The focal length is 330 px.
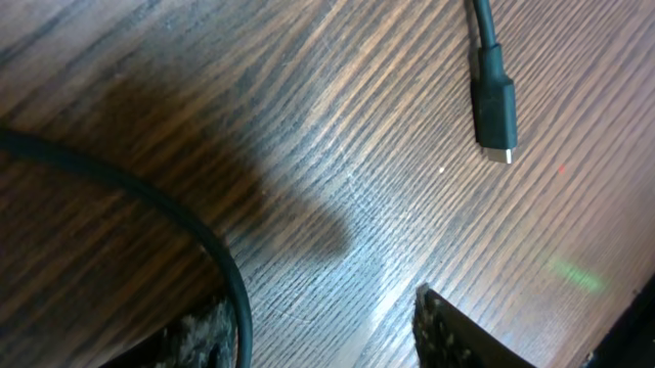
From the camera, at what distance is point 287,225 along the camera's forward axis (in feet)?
0.318

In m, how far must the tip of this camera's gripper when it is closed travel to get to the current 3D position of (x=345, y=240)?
0.021

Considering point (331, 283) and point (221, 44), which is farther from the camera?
point (331, 283)

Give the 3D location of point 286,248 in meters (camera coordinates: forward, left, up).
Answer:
(0.099, 0.013, -0.019)

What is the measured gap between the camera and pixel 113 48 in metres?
0.067

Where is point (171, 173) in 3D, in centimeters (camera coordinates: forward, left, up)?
(7.9, 3.7, 0.3)

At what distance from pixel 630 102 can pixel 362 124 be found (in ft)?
0.491

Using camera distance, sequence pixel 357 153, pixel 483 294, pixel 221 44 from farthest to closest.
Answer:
pixel 483 294 → pixel 357 153 → pixel 221 44

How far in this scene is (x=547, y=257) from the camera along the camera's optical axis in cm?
16.7

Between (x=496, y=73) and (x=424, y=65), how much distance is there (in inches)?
0.92

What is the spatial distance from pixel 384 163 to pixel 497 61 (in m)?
0.046

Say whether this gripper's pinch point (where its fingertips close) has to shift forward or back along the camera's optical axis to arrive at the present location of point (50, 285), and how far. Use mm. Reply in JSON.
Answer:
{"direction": "back", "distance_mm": 20}

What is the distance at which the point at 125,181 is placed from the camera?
0.075m

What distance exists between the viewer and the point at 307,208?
98 millimetres

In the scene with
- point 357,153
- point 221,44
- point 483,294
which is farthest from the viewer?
point 483,294

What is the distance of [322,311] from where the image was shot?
11.3 centimetres

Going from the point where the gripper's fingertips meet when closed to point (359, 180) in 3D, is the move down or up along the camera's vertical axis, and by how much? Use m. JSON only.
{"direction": "up", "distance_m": 0.035}

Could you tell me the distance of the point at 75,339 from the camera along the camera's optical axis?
0.265 ft

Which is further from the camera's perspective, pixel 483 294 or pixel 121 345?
pixel 483 294

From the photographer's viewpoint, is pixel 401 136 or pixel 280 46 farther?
pixel 401 136

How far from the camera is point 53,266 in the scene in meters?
0.074

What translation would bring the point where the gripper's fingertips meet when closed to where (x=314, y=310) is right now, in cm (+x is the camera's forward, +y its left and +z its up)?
(1.6, 0.4, -0.8)

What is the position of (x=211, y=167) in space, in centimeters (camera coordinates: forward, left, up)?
(8.3, 2.9, 0.4)

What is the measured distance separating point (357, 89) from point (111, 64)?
2.32 inches

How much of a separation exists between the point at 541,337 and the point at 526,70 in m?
0.159

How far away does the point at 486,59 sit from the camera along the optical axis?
0.335 feet

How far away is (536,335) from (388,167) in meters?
0.160
